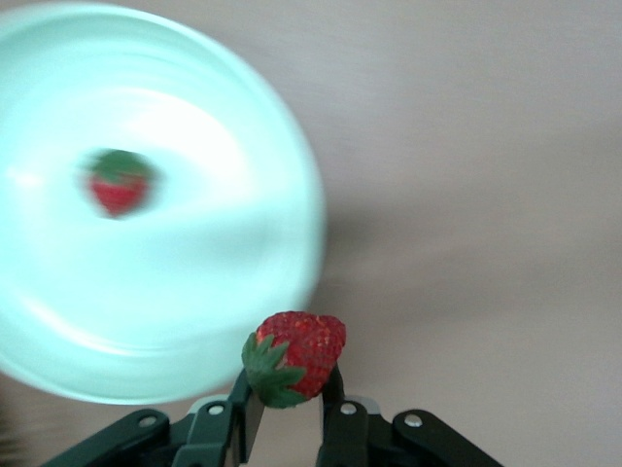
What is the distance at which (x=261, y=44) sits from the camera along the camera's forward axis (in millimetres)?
195

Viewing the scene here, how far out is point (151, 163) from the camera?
201 millimetres

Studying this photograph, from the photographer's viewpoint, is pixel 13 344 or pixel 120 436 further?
pixel 13 344

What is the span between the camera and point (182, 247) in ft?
0.689

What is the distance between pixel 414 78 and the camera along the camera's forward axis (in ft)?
0.665

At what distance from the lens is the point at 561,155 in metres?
0.215

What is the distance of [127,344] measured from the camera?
0.708 feet

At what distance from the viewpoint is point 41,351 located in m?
0.206

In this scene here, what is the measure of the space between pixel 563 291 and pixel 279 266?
17.6cm

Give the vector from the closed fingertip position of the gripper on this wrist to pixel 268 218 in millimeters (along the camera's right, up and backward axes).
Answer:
(-14, 73, -41)

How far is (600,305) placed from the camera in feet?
0.769

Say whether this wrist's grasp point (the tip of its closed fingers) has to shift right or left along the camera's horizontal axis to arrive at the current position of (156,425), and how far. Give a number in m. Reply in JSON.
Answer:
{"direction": "left", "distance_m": 0.035}

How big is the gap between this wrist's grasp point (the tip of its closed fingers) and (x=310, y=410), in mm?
88

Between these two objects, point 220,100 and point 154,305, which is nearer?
point 220,100

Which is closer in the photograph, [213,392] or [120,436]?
[120,436]

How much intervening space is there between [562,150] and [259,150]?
0.564 feet

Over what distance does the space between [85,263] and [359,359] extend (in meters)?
0.169

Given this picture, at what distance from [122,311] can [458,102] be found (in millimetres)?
222

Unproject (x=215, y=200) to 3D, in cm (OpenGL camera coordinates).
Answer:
(-5.4, 2.0, -20.6)

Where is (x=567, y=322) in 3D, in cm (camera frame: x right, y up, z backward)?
(16.0, -5.3, -23.6)

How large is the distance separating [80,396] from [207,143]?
0.152 m

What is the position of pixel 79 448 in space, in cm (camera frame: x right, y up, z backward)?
(-6.1, -5.5, -9.7)

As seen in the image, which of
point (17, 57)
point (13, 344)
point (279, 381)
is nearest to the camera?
point (279, 381)

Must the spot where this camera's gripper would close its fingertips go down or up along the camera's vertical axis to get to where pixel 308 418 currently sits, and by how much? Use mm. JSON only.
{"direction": "down", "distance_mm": 53}

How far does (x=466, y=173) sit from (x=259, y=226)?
121 mm

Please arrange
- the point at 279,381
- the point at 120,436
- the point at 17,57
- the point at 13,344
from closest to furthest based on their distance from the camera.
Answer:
the point at 120,436 < the point at 279,381 < the point at 17,57 < the point at 13,344

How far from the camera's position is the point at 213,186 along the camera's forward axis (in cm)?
20.4
